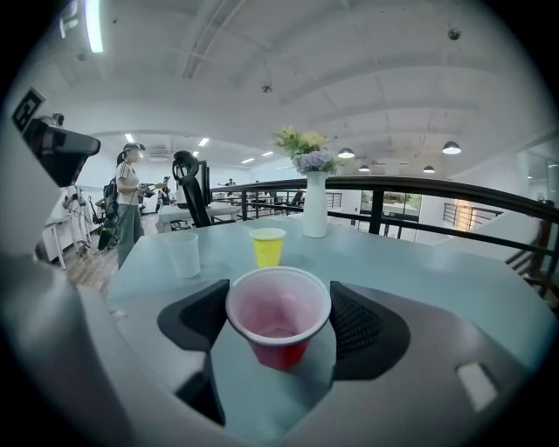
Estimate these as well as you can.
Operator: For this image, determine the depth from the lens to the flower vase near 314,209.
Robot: It's about 47.3 cm away.
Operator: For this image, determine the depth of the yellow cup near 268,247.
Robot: It's about 25.8 cm away.
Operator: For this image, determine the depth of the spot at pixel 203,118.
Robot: It's about 213.4 cm away.
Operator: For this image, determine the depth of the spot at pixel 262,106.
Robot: It's about 286.2 cm away.
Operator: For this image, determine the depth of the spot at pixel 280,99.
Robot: It's about 295.4 cm away.
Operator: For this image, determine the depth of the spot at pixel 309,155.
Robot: It's about 37.6 cm away.
